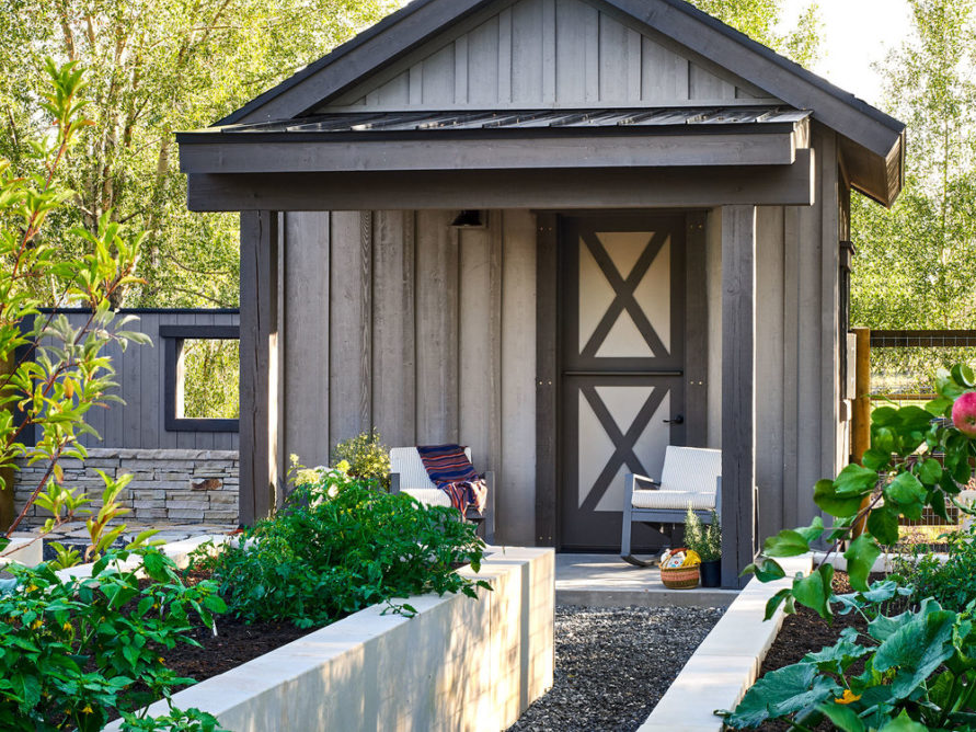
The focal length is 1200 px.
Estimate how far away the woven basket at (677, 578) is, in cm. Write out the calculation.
Edge pixels: (660, 578), (699, 576)
Physical span ≈ 23.1 cm
Span in the image = √((699 - 660)² + (578 - 576)²) = 39 px
Distance from the camera = focal length × physical span / span in the image = 1200 × 23.1 / 39 = 710.8 cm
